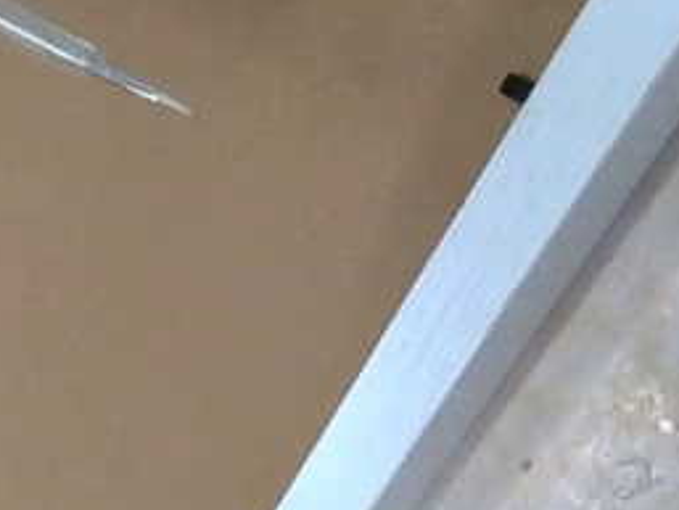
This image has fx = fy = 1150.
I'm wondering how far the spot at pixel 408,75 is from the spot at pixel 323,128.
[A] 2.1 centimetres
[B] 3.5 centimetres
A
From where this photo was taken, how far away is the spot at pixel 542,218?
[A] 1.9 centimetres
[B] 9.2 centimetres
[C] 4.2 centimetres
[D] 20.2 centimetres
D
Say the depth of the spot at pixel 130,402.
[A] 52.5 centimetres
[B] 26.7 centimetres
B
how far away is the spot at pixel 542,218 from the spot at pixel 130,402
[A] 11.4 centimetres
[B] 17.3 centimetres
A
Please give distance of the spot at pixel 590,225 from the spot at pixel 85,265.
[A] 19.4 centimetres
[B] 12.1 centimetres
B
